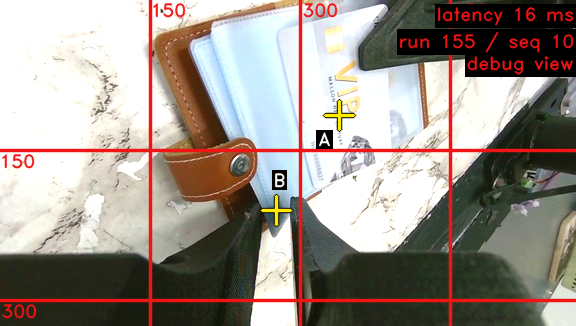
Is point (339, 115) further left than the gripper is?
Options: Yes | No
No
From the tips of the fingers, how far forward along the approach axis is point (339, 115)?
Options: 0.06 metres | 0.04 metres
0.04 metres
